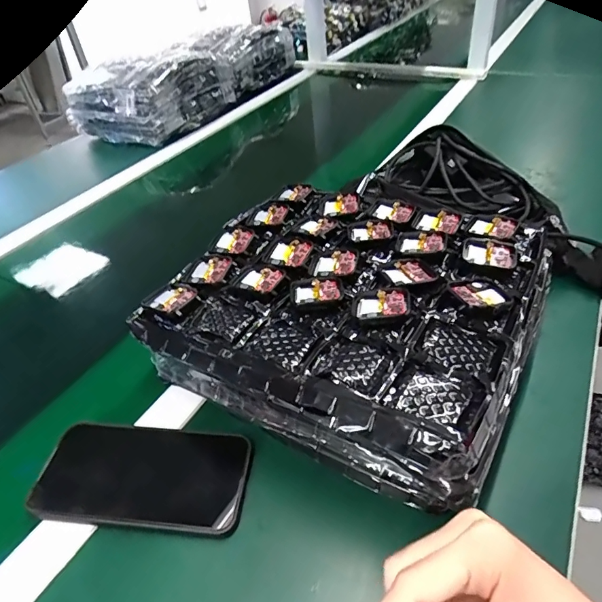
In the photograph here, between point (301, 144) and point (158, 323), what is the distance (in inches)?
50.06

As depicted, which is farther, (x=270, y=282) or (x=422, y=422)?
(x=270, y=282)

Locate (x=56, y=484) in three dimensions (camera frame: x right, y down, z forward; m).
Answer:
(-0.189, 0.142, 0.342)

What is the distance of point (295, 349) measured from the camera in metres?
0.319

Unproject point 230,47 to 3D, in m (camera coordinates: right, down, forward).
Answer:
(-0.174, -0.628, 1.097)

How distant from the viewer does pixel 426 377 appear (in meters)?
0.279

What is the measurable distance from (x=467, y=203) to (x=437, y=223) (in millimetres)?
81

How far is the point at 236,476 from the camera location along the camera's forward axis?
1.102 ft

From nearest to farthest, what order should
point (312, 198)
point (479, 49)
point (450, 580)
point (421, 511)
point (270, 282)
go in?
point (450, 580) < point (421, 511) < point (270, 282) < point (312, 198) < point (479, 49)

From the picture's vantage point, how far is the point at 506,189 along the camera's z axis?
49.1cm

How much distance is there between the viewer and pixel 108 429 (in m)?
0.376

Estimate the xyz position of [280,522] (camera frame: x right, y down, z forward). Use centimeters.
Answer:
(-1.5, 16.0, 31.8)

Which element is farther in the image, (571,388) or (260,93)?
(260,93)

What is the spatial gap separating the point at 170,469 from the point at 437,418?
0.211 metres

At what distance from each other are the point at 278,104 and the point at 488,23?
583 mm

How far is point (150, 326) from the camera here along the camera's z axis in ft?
1.208

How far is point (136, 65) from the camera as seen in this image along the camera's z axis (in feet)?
3.061

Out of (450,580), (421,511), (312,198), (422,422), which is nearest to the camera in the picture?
(450,580)

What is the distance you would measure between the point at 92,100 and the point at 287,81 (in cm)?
55.5

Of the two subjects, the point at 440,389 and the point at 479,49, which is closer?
the point at 440,389

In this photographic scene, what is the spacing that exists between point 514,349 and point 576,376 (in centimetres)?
25.5

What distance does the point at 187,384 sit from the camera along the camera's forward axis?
397 mm

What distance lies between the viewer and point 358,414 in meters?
0.261
